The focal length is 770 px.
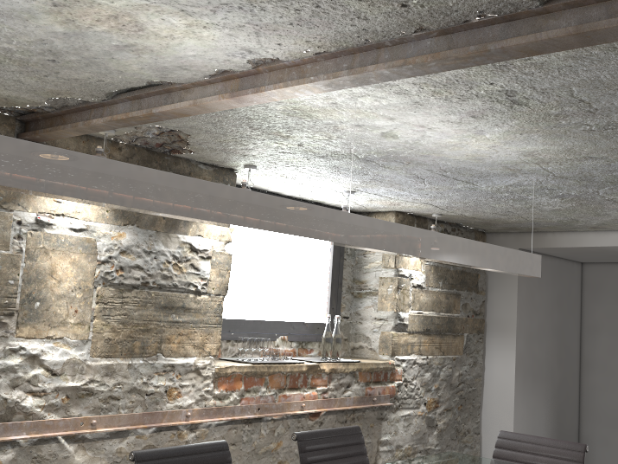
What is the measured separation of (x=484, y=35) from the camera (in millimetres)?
1931

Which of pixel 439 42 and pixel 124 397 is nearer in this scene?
pixel 439 42

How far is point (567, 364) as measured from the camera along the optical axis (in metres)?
7.06

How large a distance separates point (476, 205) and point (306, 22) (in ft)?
10.7

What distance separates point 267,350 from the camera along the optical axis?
4639 millimetres

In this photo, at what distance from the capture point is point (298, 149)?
3.65 m

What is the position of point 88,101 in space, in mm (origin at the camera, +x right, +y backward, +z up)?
(-877, -3071, 519)

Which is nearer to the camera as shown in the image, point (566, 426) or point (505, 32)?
point (505, 32)

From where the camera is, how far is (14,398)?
11.0 feet

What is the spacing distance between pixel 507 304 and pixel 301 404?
245 cm

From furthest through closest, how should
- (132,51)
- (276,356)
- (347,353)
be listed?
(347,353), (276,356), (132,51)

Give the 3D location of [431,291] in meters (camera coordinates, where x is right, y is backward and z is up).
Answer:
(0.94, -5.86, -0.45)

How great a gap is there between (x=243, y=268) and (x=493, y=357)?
260 cm

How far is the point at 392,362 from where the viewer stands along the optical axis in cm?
545

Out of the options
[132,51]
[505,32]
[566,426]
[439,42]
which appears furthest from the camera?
[566,426]

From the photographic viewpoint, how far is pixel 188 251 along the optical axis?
408 cm

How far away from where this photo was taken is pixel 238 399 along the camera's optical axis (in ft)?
14.2

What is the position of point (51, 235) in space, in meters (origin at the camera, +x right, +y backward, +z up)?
(-1.16, -3.50, -0.01)

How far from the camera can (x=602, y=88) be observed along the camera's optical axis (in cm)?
240

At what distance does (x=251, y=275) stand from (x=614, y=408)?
4.02m

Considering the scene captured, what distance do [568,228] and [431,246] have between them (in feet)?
10.8

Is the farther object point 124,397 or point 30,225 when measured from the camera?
point 124,397

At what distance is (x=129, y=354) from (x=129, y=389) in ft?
0.54
